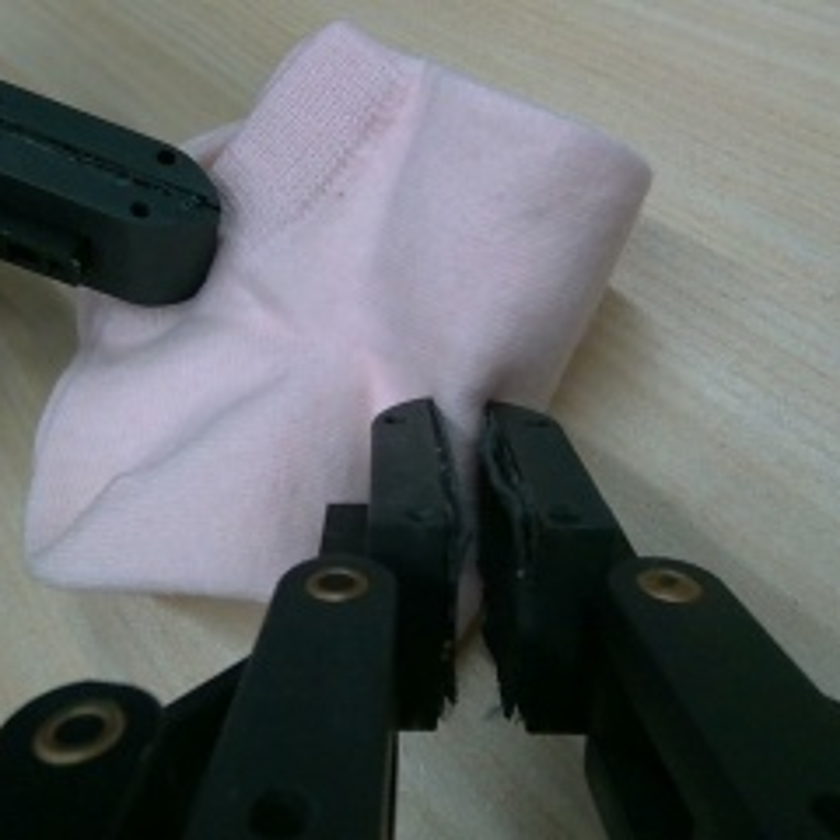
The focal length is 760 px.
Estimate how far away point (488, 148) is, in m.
0.09
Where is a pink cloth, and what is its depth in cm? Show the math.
Position in the image: (435, 204)
Endpoints: (191, 594), (450, 74)
Size in pixels = √((450 − 191)² + (594 − 74)²) = 581 px
Real size ≈ 7.2 cm
Depth = focal length × real size / size in pixels = 760 × 7.2 / 581 = 9.4 cm
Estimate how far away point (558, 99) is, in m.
0.14
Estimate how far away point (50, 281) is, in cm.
16.5
